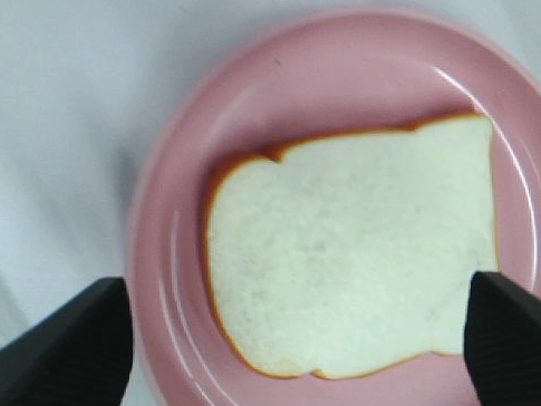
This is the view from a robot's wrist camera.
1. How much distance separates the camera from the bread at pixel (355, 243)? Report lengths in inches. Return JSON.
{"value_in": 8.9}
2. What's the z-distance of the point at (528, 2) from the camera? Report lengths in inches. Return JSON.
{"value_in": 10.4}
